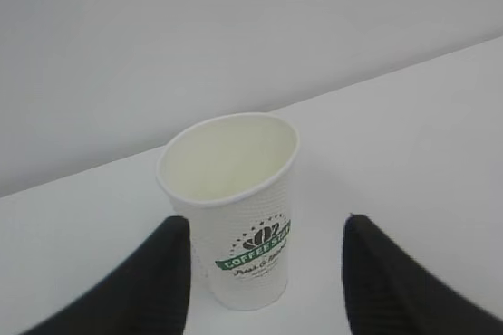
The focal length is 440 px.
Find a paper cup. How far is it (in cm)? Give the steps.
Location: (224, 169)
Opposite edges: (215, 295), (231, 115)
Size in the image = √((231 − 215)² + (295 − 115)²) = 181 px
Actual size ≈ 12.5 cm
Distance = focal length × actual size ÷ size in the image = 440 × 12.5 ÷ 181 = 30.4 cm
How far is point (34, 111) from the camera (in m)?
0.442
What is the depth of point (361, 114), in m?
0.510
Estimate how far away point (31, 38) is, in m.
0.406
